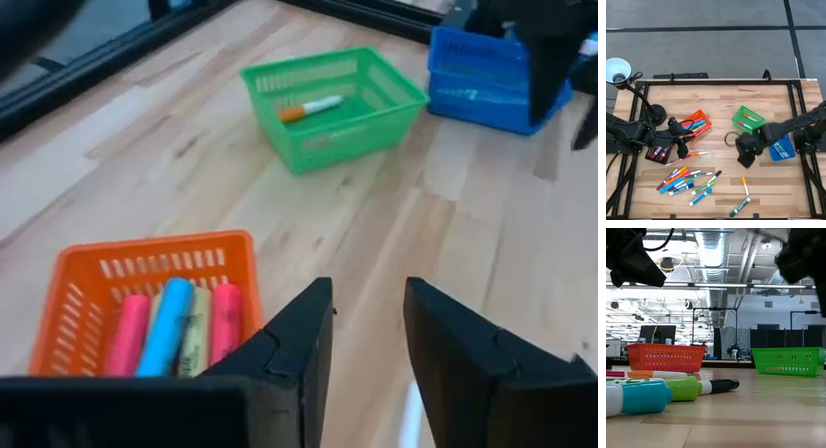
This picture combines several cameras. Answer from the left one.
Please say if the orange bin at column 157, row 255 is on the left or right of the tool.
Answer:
left
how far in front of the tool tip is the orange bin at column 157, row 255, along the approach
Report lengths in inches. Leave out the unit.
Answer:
5.3
